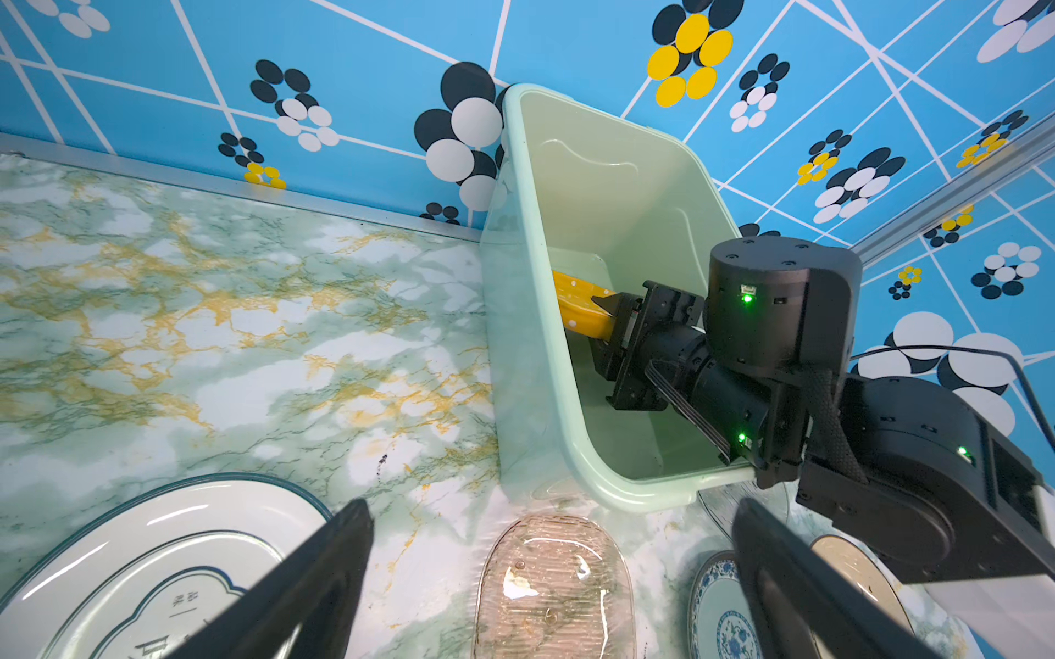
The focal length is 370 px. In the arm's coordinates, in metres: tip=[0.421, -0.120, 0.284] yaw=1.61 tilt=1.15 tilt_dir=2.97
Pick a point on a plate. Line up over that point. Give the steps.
Plate: at (144, 575)
Where the gripper would land: (403, 576)
Error right in the picture ≈ -0.157 m
Error up in the picture ≈ 0.000 m
Picture right, in the arm's axes = (cos(yaw), sin(yaw)) = (cos(1.61), sin(1.61)) = (-0.039, 0.999)
Picture up, in the arm's axes = (-sin(yaw), cos(yaw)) = (-0.999, -0.039)
Move = error right × picture right + error up × picture up = -0.157 × (-0.039, 0.999) + 0.000 × (-0.999, -0.039) = (0.006, -0.157) m
Target = tip + move = (0.421, -0.120) + (0.006, -0.157) = (0.427, -0.277) m
Distance to move = √(0.006² + (-0.157)²) = 0.157 m
Already lined up (within 0.02 m)? 0.157 ≥ 0.02, so no
